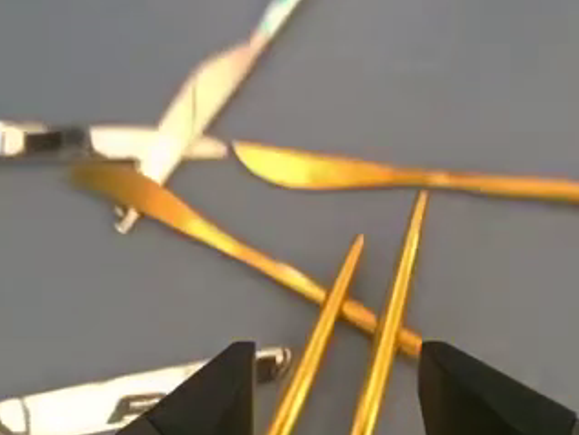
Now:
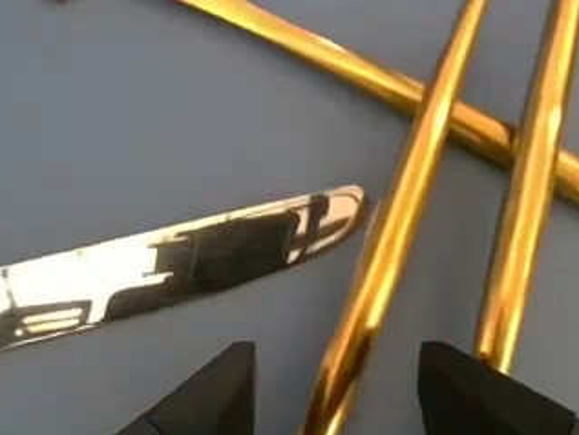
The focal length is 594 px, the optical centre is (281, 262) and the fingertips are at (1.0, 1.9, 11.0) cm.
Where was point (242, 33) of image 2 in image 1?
[224, 255]
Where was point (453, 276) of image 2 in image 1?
[337, 404]
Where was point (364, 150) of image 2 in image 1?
[290, 327]
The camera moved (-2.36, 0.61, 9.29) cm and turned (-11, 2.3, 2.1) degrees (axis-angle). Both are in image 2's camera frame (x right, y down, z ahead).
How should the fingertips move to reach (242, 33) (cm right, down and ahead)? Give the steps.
Match in image 1: (224, 255)
Lens distortion: small
With the camera's turn undone = (224, 255) rotated by (11, -2.3, -2.1) degrees = (196, 142)
Disparity in y = 142 - 33 = 109 px
Pixels from centre = 142 - 262 = -120 px
Depth = (focal length × move down - pixels from centre × move ahead) / disparity = (594 × 0.61 - (-120) × 9.29) / 109 = (362.34 - (-1114.8)) / 109 = 1477.14 / 109 = 13.6 cm
Right of the camera = (x - centre x) × depth / focal length = (242 - 281) × 13.6 / 594 = -0.9 cm
Down from the camera = (y - centre y) × depth / focal length = (33 - 262) × 13.6 / 594 = -5.2 cm
From the fingertips = (right, down, depth) - fingertips = (-0.9, -5.2, 13.6) - (1.0, 1.9, 11.0) = (-1.9, -7.1, 2.6) cm
Between the fingers? no
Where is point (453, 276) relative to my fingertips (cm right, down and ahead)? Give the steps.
Match in image 1: (337, 404)
Lens distortion: small
With the camera's turn undone = (337, 404) rotated by (11, -2.3, -2.1) degrees = (315, 285)
Disparity in x = 315 - 453 = -138 px
Pixels from centre = 315 - 281 = 34 px
Depth = (focal length × move right - pixels from centre × move ahead) / disparity = (594 × (-2.36) - 34 × 9.29) / (-138) = (-1401.84 - 315.86) / (-138) = -1717.7 / (-138) = 12.4 cm
Right of the camera = (x - centre x) × depth / focal length = (453 - 281) × 12.4 / 594 = 3.6 cm
Down from the camera = (y - centre y) × depth / focal length = (276 - 262) × 12.4 / 594 = 0.3 cm
From the fingertips = (right, down, depth) - fingertips = (3.6, 0.3, 12.4) - (1.0, 1.9, 11.0) = (2.6, -1.6, 1.4) cm
Between the fingers? no
